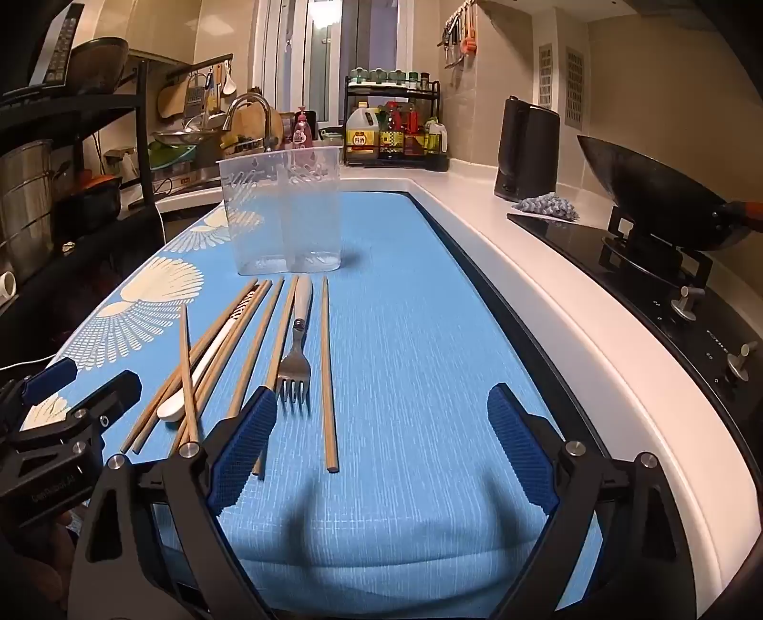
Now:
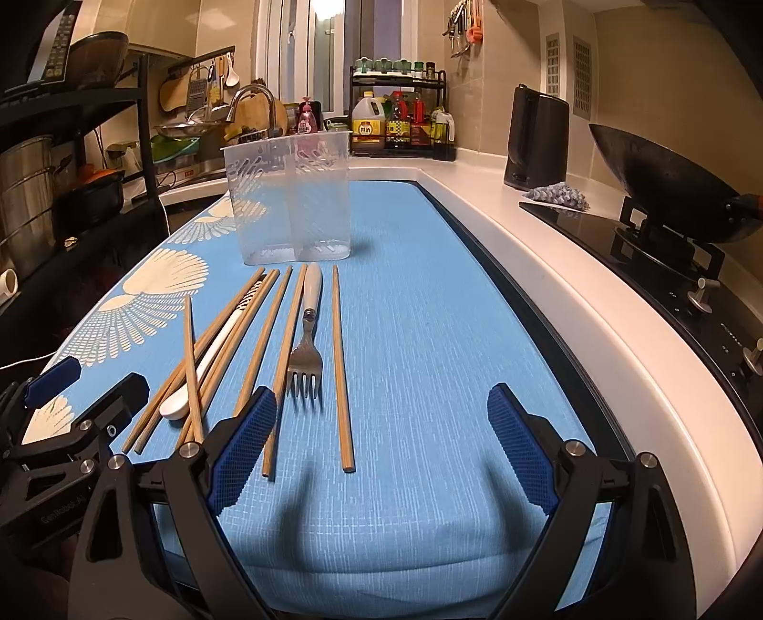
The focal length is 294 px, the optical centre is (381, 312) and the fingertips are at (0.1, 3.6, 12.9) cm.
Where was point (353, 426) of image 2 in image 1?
[338, 430]
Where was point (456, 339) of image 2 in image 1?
[438, 348]
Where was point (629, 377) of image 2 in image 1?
[606, 384]
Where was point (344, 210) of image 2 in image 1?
[335, 221]
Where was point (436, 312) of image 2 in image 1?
[420, 322]
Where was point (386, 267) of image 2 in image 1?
[374, 278]
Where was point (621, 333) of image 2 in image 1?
[600, 342]
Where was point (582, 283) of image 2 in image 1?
[565, 296]
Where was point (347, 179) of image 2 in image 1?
[340, 190]
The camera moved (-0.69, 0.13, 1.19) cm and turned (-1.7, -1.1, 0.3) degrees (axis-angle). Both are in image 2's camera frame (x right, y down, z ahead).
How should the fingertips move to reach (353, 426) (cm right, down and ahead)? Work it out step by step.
In image 1: (338, 430)
Lens distortion: small
Without the rotation = (338, 430) rotated by (1.7, 1.1, -0.3) degrees = (345, 420)
Parallax in x = 345 - 353 = -8 px, too small to triangulate
Estimated depth: about 16.5 cm
Right of the camera: about -1.7 cm
Down from the camera: about 6.8 cm
Offset = (right, down, depth) - fingertips = (-1.7, 6.8, 16.5) - (0.1, 3.6, 12.9) = (-1.8, 3.2, 3.6) cm
Between the fingers? no
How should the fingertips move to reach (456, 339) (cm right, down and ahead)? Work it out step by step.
In image 1: (438, 348)
Lens distortion: too large to triangulate
Estimated depth: about 23.1 cm
Right of the camera: about 6.1 cm
Down from the camera: about 2.2 cm
Offset = (right, down, depth) - fingertips = (6.1, 2.2, 23.1) - (0.1, 3.6, 12.9) = (6.0, -1.4, 10.2) cm
Between the fingers? no
